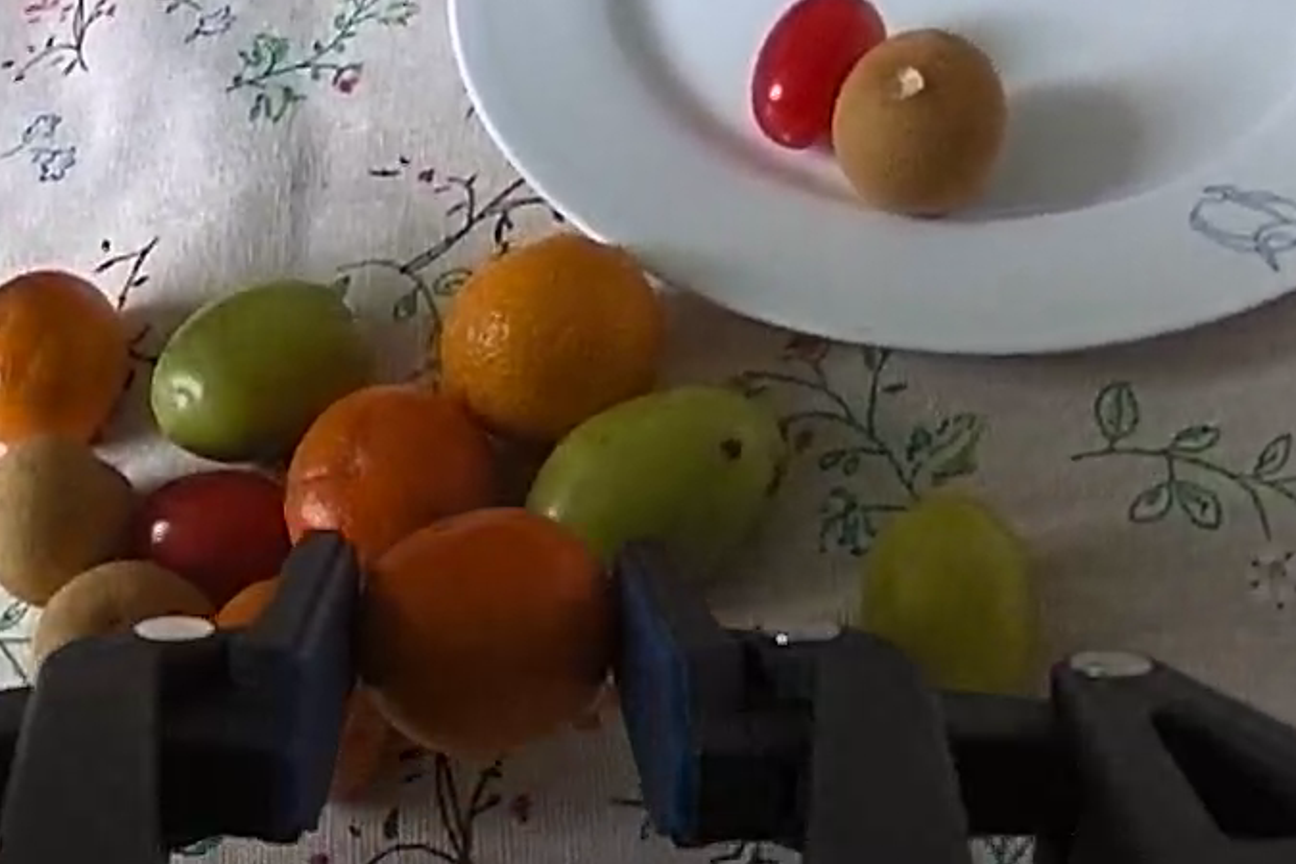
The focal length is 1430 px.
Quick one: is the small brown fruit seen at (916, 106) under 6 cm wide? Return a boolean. true
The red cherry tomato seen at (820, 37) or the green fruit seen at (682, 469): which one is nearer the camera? the green fruit
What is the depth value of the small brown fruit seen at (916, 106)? ~20.8 cm
